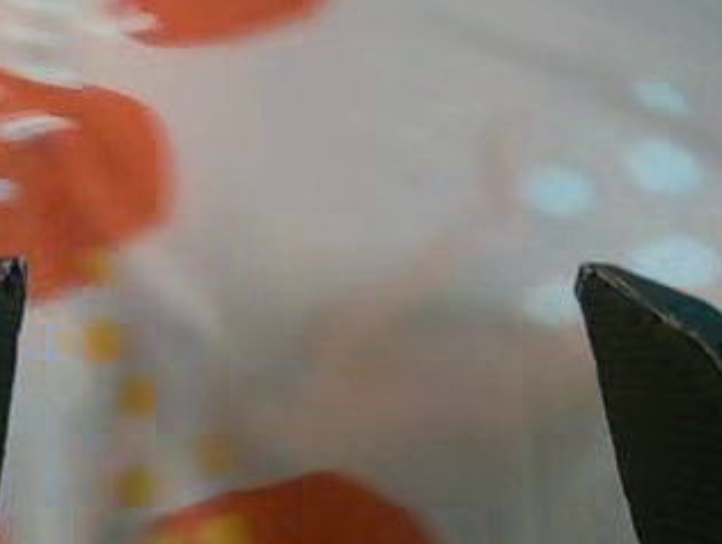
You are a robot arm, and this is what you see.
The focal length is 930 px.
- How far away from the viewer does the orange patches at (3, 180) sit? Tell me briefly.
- 6.9 in, roughly.
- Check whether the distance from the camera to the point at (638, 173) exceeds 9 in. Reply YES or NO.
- NO
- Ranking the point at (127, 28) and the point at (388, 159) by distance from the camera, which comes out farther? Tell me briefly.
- The point at (127, 28) lies farther out.
